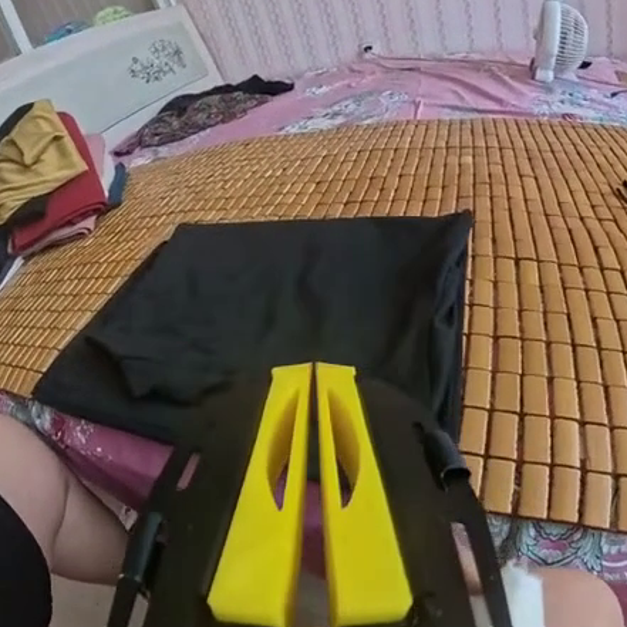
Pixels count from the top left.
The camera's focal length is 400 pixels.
[INFO] estimated depth of point [110, 529] (centimetres): 48
[INFO] camera range to point [538, 377] (centimetres): 30
[INFO] lens-to-point [351, 567] distance (centimetres): 6
